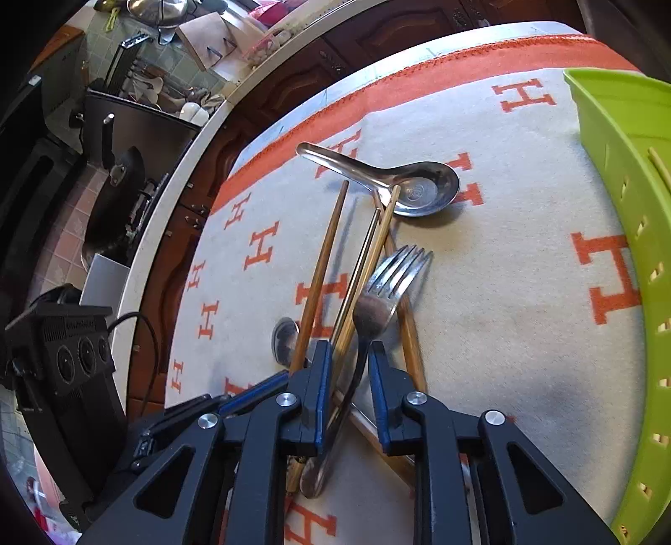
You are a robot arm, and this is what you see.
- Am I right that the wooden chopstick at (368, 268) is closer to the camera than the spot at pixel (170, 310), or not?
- Yes
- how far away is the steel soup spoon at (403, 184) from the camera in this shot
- 167 mm
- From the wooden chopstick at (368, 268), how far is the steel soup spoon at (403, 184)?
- 69 mm
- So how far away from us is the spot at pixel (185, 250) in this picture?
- 563 mm
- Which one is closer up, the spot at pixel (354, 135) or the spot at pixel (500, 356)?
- The spot at pixel (500, 356)
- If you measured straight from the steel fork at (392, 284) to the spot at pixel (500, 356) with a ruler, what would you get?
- 65 mm
